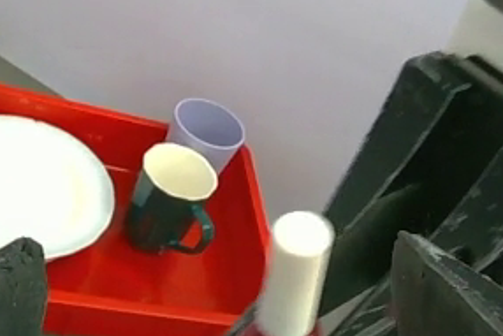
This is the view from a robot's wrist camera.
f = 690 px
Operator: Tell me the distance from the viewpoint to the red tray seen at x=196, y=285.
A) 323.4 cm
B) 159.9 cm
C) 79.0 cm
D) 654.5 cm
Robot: C
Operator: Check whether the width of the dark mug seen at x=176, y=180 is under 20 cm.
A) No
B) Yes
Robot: B
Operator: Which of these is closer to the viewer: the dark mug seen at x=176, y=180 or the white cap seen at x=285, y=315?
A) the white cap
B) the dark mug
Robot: A
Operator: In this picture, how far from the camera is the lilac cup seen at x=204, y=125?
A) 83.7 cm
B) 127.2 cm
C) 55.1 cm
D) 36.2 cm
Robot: A
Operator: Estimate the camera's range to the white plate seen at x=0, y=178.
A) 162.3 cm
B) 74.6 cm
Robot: B
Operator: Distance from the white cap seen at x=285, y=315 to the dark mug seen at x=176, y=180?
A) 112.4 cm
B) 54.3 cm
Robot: B
